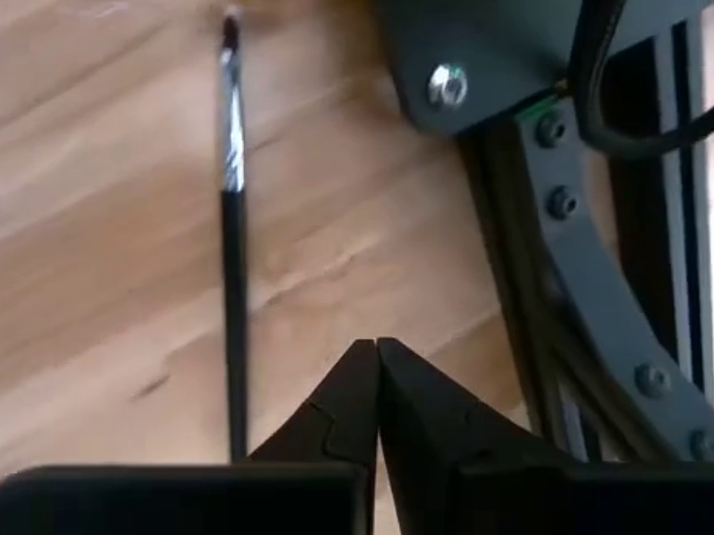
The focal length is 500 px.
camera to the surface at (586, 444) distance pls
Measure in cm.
about 18.5 cm
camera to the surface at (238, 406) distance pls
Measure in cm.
about 14.7 cm
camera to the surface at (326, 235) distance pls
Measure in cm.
about 14.5 cm
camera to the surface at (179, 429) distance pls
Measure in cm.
about 14.3 cm
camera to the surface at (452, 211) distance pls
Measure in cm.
about 16.1 cm
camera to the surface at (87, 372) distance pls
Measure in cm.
about 12.7 cm
